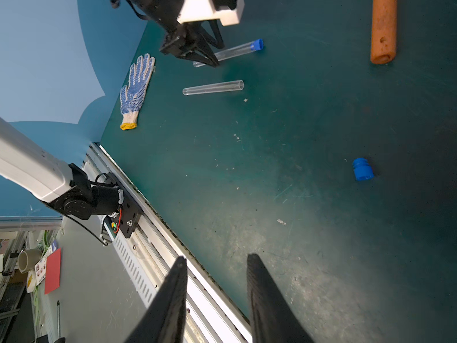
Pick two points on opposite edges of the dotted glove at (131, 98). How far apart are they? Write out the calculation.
Actual span ≈ 22.1 cm
Edges: (122, 129), (145, 53)
Span in pixels = √((145 - 122)² + (129 - 53)²) = 79 px
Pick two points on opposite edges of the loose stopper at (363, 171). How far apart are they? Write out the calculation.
Actual span ≈ 2.3 cm
Edges: (359, 158), (366, 179)
Span in pixels = √((366 - 359)² + (179 - 158)²) = 22 px
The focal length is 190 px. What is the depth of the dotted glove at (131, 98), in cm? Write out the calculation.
Distance from the camera = focal length × actual span / span in pixels = 190 × 22.1 / 79 = 53.2 cm
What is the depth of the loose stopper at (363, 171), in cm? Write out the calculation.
Distance from the camera = focal length × actual span / span in pixels = 190 × 2.3 / 22 = 19.9 cm
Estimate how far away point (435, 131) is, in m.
0.192
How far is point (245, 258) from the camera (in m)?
0.278
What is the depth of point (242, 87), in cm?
34.9
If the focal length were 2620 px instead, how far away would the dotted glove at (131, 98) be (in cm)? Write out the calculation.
Distance from the camera = focal length × actual span / span in pixels = 2620 × 22.1 / 79 = 732.9 cm
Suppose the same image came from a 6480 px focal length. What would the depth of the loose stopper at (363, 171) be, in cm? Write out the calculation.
Distance from the camera = focal length × actual span / span in pixels = 6480 × 2.3 / 22 = 677.5 cm
